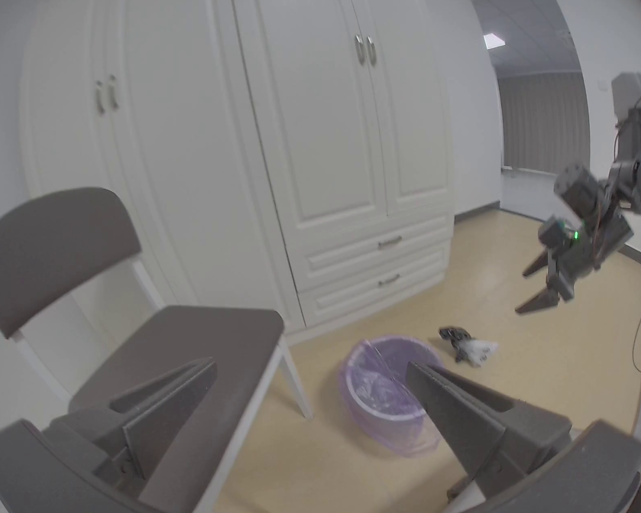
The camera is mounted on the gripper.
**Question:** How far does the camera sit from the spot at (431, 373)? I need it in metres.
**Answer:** 0.073 m

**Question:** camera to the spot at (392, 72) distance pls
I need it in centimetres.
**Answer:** 57.6 cm

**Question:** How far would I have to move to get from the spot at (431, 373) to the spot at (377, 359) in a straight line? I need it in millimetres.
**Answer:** 518 mm

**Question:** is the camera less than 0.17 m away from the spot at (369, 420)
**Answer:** no

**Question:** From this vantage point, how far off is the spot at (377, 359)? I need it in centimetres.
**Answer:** 52.4 cm

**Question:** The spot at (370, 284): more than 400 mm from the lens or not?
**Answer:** yes

